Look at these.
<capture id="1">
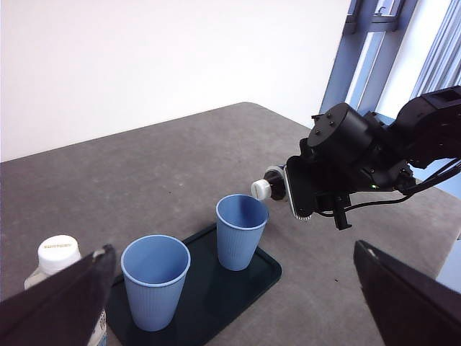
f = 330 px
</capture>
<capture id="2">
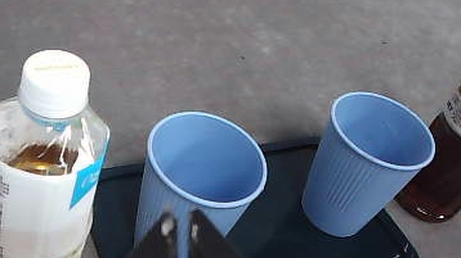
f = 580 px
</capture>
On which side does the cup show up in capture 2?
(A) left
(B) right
(B) right
